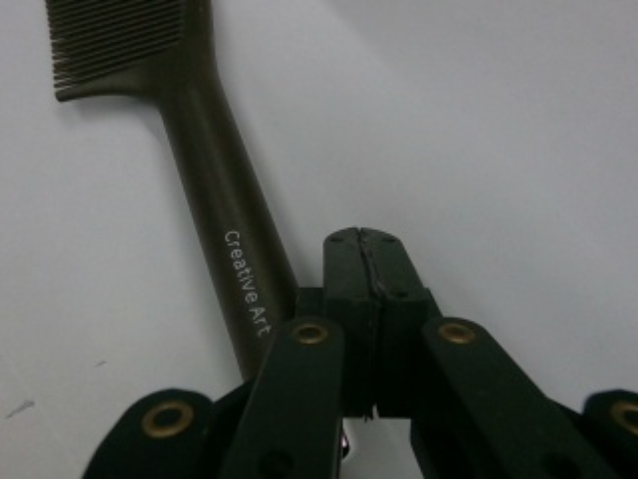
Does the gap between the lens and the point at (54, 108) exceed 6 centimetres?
Yes.
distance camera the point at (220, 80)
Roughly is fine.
Approximately 13 centimetres.
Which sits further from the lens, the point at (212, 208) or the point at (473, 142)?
The point at (473, 142).
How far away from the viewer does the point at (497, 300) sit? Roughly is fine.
Approximately 12 centimetres.
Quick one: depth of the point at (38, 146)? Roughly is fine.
Approximately 12 centimetres.
